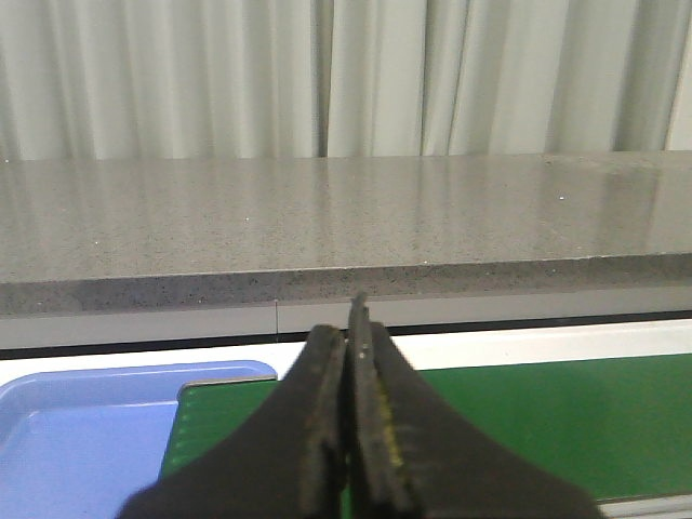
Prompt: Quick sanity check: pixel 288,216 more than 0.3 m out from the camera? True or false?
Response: True.

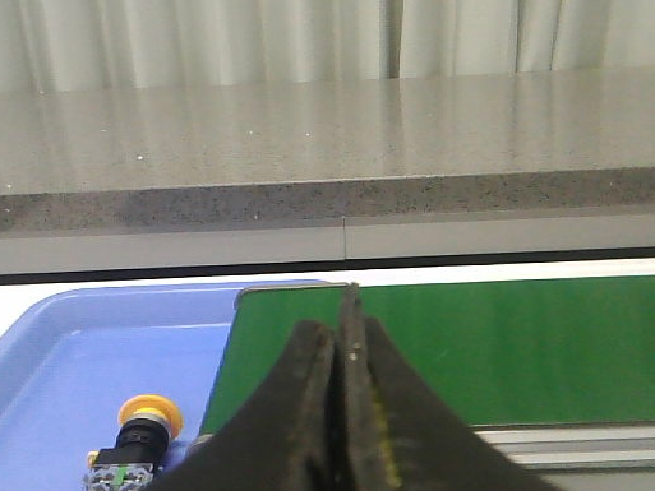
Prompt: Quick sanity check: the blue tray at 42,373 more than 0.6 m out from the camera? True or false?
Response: False.

